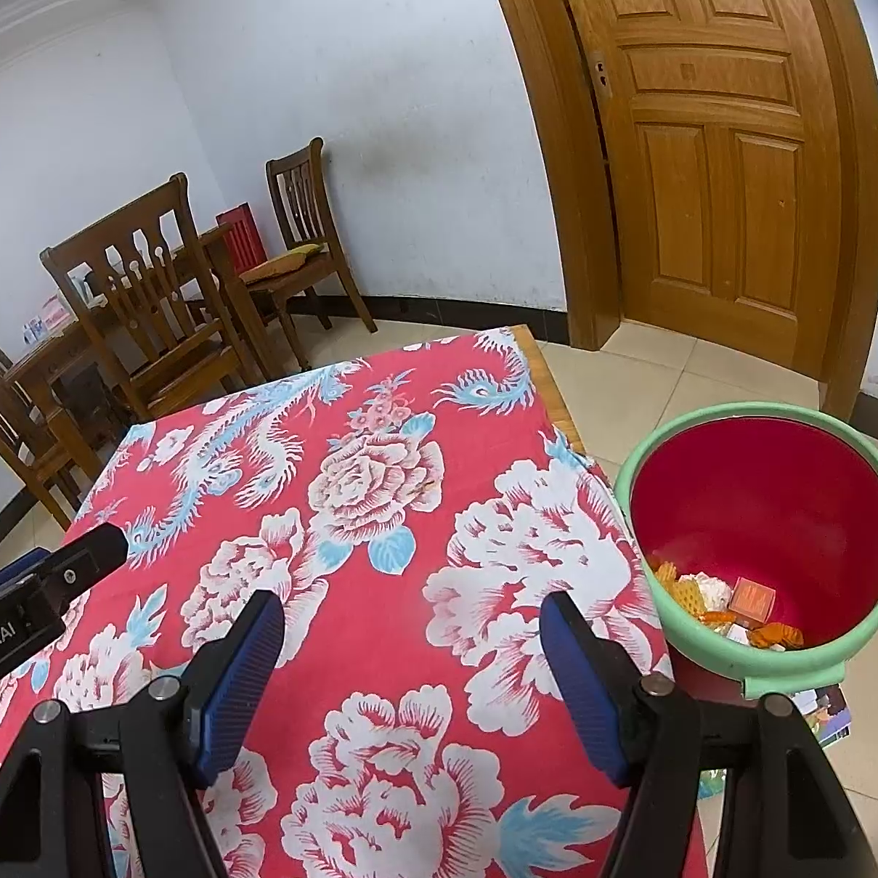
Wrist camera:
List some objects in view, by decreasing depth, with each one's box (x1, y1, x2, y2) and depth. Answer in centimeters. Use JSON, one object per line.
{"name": "yellow seat cushion", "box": [240, 243, 324, 285], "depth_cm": 162.5}
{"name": "wooden chair", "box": [240, 137, 378, 333], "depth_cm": 159.3}
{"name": "wooden chair", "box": [40, 174, 261, 421], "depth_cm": 106.1}
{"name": "wooden dining table", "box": [5, 227, 583, 482], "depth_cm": 92.2}
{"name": "orange box", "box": [728, 577, 776, 625], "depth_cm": 37.0}

